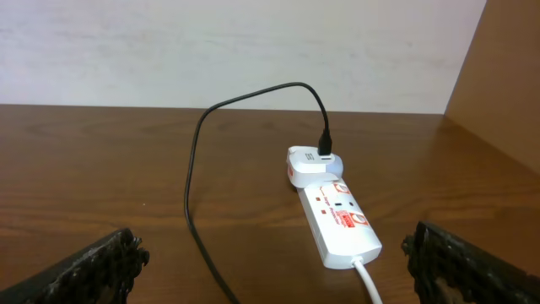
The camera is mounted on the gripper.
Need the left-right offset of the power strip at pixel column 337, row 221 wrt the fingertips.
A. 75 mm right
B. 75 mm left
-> A. 75 mm right
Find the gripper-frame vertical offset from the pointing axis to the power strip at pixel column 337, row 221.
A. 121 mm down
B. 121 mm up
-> A. 121 mm down
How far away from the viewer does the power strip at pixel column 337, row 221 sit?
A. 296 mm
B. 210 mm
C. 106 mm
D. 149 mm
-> A. 296 mm
